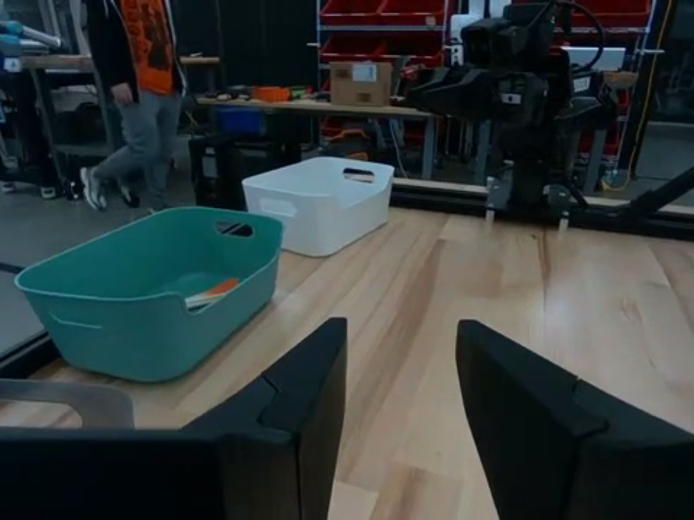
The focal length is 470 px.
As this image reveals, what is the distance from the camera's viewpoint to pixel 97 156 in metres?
3.483

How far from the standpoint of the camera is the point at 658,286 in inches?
19.95

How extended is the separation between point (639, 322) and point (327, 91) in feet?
10.294

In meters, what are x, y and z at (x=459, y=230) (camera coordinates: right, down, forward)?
(0.163, -0.043, 0.674)

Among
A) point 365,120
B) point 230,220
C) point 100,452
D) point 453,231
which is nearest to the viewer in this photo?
point 100,452

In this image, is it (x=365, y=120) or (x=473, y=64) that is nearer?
(x=473, y=64)

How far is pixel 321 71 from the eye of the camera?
3795 mm

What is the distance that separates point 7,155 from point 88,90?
2.585 feet

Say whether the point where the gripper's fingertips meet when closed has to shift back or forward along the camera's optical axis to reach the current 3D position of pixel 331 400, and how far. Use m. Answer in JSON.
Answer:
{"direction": "back", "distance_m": 0.027}

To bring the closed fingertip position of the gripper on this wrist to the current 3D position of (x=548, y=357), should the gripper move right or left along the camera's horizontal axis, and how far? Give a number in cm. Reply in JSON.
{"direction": "right", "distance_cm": 15.8}

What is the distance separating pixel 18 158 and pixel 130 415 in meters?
4.150

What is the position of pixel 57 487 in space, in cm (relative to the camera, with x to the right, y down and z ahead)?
(-2.2, 1.7, 3.6)

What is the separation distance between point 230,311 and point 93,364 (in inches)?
4.26

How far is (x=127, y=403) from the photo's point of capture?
0.231 meters

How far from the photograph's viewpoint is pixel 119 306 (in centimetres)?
32.1

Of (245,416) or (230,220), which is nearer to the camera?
(245,416)

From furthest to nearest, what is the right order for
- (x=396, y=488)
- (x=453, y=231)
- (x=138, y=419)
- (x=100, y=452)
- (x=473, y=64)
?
(x=453, y=231) > (x=473, y=64) > (x=138, y=419) > (x=396, y=488) > (x=100, y=452)

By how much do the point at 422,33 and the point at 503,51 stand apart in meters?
3.267

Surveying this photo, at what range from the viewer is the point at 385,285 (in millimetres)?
516

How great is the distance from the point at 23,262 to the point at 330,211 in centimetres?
260.9

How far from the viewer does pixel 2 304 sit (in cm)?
213.8

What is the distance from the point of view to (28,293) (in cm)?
33.8

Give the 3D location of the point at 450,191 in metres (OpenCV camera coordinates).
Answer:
(0.176, -0.117, 0.791)

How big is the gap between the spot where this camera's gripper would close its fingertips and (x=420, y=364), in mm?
288

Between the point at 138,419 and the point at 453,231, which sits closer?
the point at 138,419

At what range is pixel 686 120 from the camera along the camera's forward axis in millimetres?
4436

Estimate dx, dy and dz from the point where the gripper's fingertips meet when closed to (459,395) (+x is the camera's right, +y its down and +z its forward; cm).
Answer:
(7.0, 8.2, 24.2)
